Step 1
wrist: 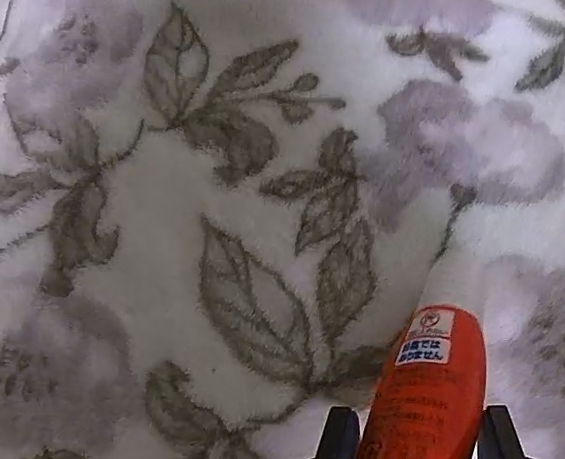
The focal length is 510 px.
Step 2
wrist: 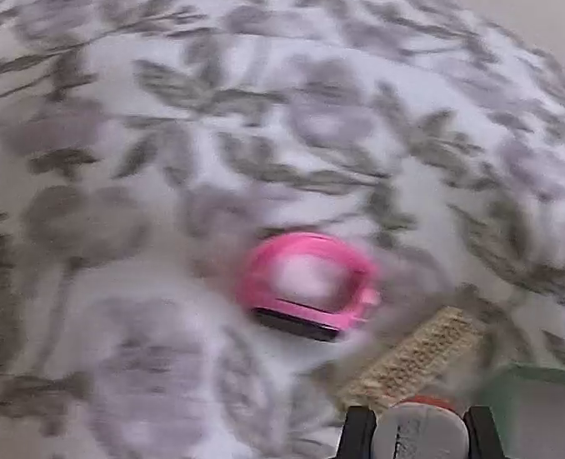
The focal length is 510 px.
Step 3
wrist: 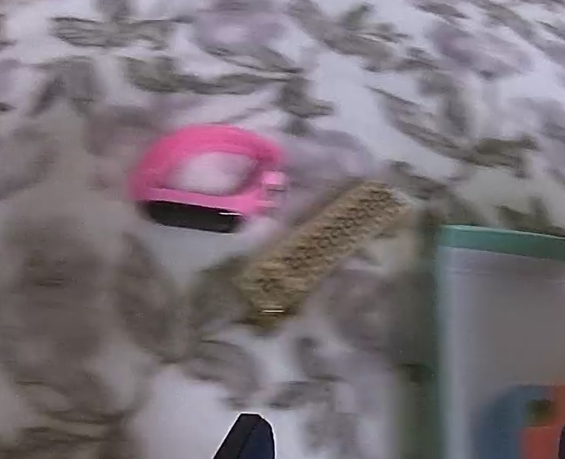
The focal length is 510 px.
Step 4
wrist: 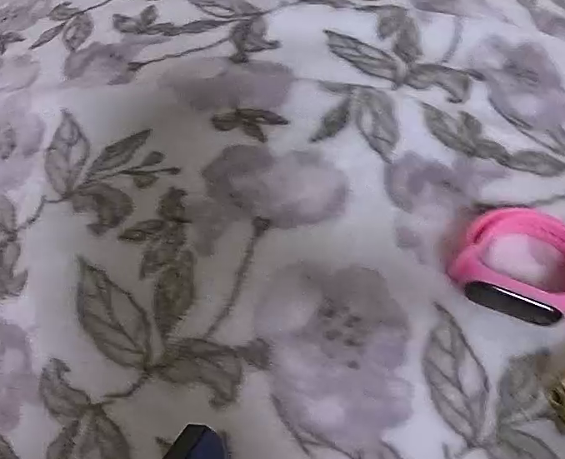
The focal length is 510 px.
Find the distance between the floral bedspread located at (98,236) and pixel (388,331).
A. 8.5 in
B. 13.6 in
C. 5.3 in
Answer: C
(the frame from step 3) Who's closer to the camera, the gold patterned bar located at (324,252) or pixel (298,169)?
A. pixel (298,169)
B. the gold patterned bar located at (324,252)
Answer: B
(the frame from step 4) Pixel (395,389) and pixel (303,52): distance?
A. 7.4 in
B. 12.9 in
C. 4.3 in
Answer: A
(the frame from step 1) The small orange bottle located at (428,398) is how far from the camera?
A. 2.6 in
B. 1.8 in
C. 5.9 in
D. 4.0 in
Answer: D
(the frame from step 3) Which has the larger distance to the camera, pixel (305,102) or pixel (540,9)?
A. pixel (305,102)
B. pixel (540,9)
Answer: B
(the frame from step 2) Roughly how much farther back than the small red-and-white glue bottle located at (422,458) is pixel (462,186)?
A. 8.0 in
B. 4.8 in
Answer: A
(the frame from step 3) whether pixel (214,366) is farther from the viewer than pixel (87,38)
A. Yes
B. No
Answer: B
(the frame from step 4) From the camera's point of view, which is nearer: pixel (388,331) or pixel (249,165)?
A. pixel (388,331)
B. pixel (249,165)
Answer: A
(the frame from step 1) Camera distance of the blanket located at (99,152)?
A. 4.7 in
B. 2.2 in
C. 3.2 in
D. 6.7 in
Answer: D
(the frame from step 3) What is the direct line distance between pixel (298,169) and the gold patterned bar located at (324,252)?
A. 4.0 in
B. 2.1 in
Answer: B
